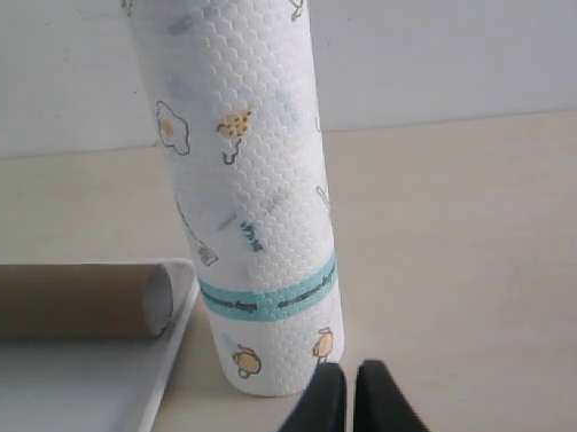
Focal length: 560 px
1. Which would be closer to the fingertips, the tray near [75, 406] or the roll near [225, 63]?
Closest is the roll.
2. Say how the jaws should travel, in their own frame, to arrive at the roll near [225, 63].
Using the gripper's own axes, the move from the fingertips to the roll near [225, 63] is 5.2 centimeters to the left, 6.3 centimeters up and 14.8 centimeters forward.
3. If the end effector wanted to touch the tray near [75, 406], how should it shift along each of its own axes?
Go 17.1 centimeters to the left, 14.2 centimeters down and 19.9 centimeters forward.
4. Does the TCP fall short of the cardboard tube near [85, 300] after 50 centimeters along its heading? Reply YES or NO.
NO
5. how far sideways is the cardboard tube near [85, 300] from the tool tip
Best guess: 17.2 centimeters to the left.
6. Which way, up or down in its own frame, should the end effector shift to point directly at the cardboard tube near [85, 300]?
Move the gripper down.
